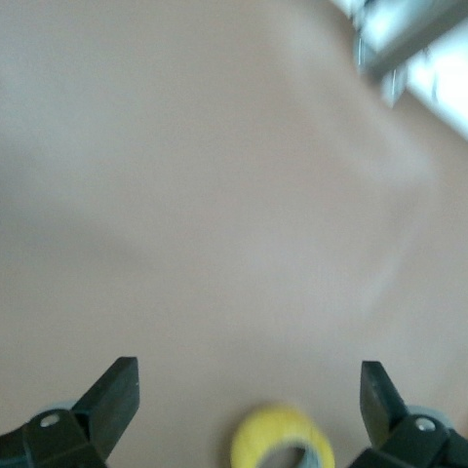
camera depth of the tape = 420 mm.
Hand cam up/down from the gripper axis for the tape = Down.
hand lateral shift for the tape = Right 10 mm.
